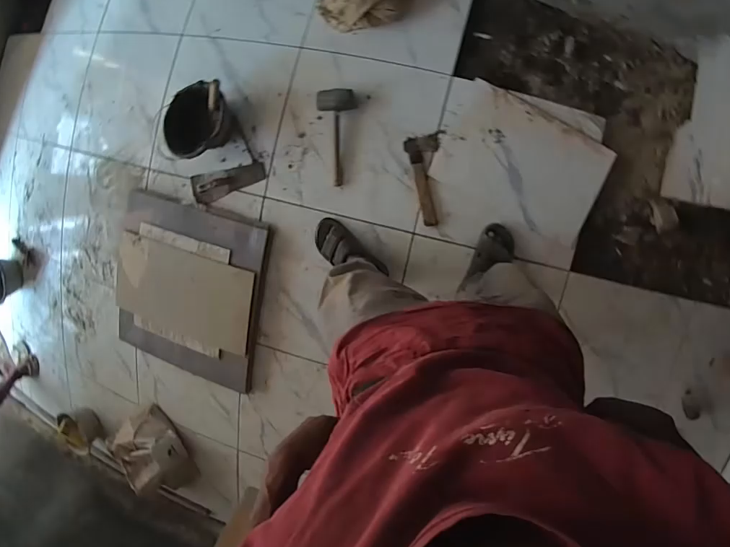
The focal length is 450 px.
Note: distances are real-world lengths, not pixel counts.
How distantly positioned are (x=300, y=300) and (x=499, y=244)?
2.278ft

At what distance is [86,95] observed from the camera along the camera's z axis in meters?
1.665

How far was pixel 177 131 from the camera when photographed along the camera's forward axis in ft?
4.507

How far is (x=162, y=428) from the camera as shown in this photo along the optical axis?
172.7cm

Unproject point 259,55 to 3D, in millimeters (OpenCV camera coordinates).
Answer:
(-402, -744, 1400)

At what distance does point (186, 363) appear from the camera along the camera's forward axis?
5.516 ft

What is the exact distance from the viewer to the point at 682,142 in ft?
3.627

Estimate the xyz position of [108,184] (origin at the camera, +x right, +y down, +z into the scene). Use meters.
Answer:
(-1.121, -0.341, 1.657)

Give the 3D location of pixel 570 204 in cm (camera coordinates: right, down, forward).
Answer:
(63.7, -21.3, 127.0)

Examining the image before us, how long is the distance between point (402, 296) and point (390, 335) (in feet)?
0.713

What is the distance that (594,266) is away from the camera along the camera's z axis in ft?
4.296

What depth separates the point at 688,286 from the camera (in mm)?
1277

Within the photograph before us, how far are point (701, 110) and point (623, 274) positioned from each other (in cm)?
61.1

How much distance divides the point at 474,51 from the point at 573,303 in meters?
0.893

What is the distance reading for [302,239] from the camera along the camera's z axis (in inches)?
58.23

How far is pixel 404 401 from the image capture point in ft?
1.213
